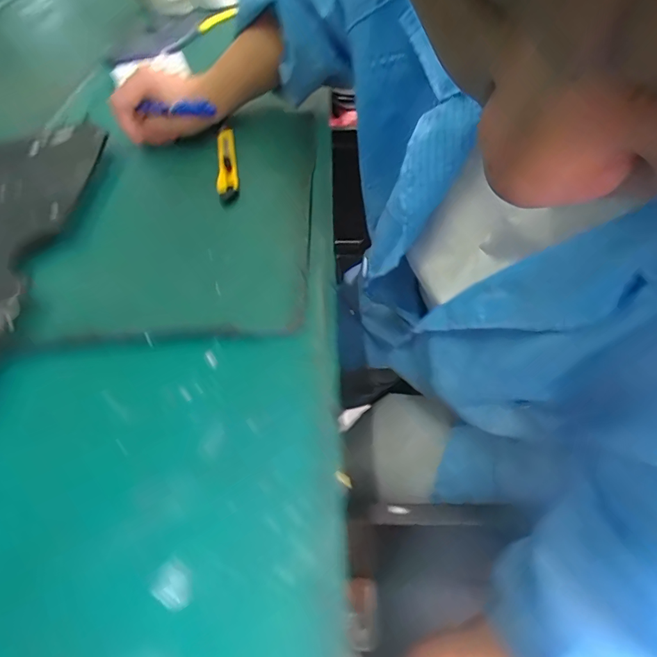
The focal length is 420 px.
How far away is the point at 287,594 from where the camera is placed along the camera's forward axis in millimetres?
194

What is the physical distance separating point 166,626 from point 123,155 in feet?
1.466

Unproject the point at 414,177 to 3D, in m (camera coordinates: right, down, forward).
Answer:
(0.058, -0.101, 0.285)

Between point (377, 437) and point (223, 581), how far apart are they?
0.292m

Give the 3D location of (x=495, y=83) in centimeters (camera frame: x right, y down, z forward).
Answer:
(4.9, -7.2, 12.5)

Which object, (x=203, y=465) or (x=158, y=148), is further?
(x=158, y=148)

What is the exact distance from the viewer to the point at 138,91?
434 millimetres

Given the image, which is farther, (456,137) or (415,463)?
(415,463)

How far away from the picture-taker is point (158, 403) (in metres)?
0.271

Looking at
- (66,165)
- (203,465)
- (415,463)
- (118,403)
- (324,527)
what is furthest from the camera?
(66,165)

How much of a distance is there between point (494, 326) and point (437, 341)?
70 mm

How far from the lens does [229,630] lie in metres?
0.188

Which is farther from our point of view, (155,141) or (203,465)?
(155,141)

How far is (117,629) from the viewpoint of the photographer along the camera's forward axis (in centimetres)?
19.2

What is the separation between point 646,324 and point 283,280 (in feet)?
0.749

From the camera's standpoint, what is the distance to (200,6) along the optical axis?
0.743 m

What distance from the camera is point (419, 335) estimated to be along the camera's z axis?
13.81 inches

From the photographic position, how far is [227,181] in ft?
1.315

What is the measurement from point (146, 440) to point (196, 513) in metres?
0.058

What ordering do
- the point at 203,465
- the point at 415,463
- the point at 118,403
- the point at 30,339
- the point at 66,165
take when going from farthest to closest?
the point at 66,165 > the point at 415,463 > the point at 30,339 > the point at 118,403 > the point at 203,465

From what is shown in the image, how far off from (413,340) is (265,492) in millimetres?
193

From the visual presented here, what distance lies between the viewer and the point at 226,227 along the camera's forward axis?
1.250ft

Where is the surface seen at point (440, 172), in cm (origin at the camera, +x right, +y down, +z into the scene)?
(7.3, -10.1, 27.6)
